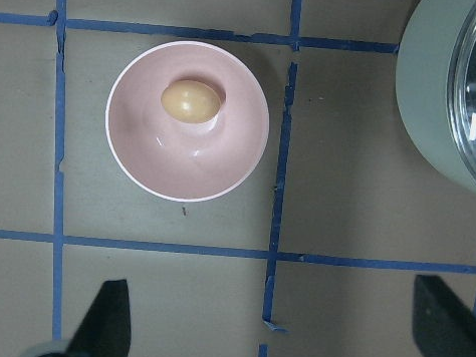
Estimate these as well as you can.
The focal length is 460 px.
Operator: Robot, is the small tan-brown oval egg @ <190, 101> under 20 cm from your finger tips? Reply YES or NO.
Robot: NO
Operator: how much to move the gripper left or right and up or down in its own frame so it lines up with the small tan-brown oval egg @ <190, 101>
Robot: left 5.2 cm, up 4.8 cm
